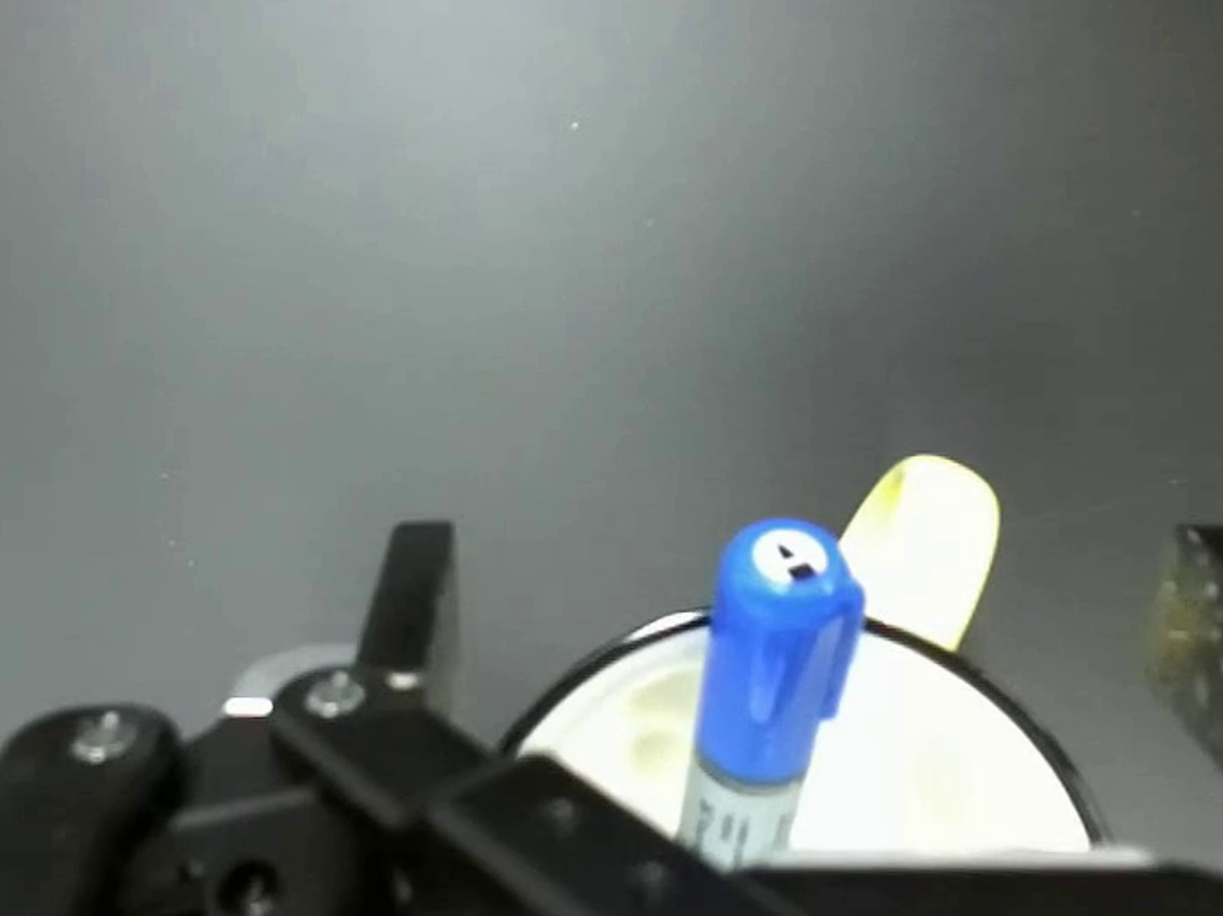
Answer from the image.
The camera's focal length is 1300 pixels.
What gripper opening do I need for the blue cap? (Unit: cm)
1.8
